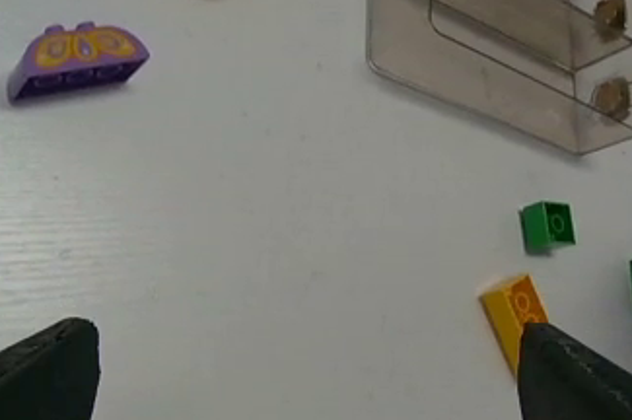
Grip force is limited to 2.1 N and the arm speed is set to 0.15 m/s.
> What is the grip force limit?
2.1 N
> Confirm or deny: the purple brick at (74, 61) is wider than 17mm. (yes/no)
yes
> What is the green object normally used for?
It is a toy building brick used for snapping together with other bricks to make things.
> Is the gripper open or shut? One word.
Open
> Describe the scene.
A few toy bricks lie scattered on a pale tabletop: a purple one with a yellow and orange pattern, a green one and a yellow-orange one. A clear, smoky plastic object sits at the top right. Two dark gripper fingers show at the bottom corners.
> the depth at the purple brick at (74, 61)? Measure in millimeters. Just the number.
352
